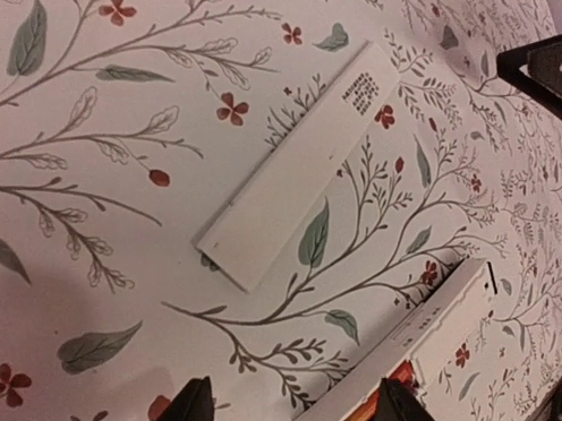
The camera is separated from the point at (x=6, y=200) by 4.1 in.
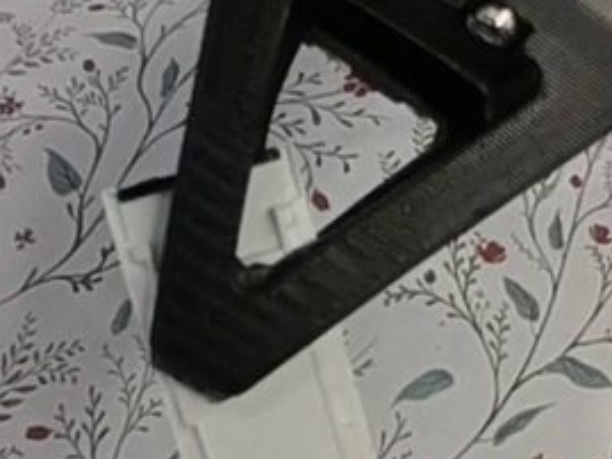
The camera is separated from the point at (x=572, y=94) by 3.8 in.
